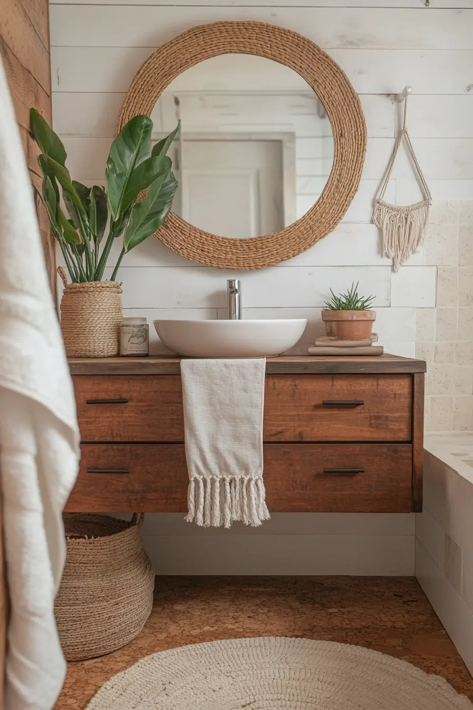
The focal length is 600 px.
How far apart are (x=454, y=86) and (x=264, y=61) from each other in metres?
0.63

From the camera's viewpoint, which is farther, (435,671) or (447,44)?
(447,44)

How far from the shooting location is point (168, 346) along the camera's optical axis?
1653mm

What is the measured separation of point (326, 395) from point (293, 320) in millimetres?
223

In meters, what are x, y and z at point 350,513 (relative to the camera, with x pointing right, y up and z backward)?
(0.39, -0.54, -2.03)

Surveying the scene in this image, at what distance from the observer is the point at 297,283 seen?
6.57 ft

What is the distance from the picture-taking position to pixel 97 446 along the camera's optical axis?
5.09 ft

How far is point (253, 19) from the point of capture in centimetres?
195

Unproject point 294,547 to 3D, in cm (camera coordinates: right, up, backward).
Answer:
(20, -66, -204)

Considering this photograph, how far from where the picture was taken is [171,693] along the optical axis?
1.36 m

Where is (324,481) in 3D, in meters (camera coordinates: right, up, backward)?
(0.23, -0.33, -1.55)

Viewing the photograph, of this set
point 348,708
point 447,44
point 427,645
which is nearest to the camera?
point 348,708

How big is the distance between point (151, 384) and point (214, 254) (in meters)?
0.59

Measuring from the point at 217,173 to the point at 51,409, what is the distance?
4.76ft

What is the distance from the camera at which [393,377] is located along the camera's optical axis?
155 cm

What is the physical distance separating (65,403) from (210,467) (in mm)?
876

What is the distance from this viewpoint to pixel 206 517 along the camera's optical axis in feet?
4.99

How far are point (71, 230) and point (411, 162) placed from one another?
3.70 feet

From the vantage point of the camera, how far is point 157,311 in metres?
2.01

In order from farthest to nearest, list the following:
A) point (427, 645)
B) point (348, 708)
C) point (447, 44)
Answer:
point (447, 44), point (427, 645), point (348, 708)

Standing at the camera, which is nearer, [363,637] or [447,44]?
[363,637]

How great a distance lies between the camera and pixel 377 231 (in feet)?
6.54

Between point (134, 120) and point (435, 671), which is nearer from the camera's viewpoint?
point (435, 671)
